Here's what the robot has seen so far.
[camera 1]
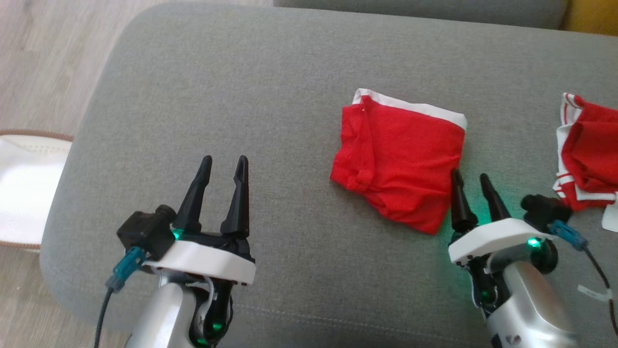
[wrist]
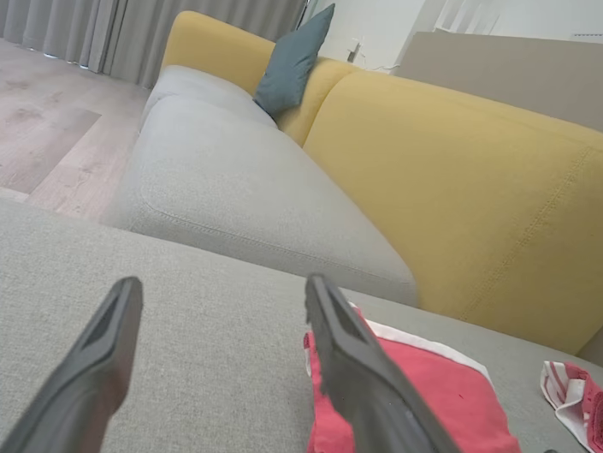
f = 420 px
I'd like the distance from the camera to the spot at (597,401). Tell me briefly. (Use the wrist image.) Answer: Relative to the camera, the spot at (597,401) sits at a depth of 42.6 cm.
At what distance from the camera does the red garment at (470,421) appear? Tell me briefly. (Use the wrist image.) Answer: The estimated depth of the red garment at (470,421) from the camera is 29.1 cm.
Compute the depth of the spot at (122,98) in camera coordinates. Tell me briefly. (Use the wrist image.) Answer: The spot at (122,98) has a depth from the camera of 275.6 cm.
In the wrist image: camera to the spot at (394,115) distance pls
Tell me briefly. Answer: The distance between the lens and the spot at (394,115) is 119.1 cm.
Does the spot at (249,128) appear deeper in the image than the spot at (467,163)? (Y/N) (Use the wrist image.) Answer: Y
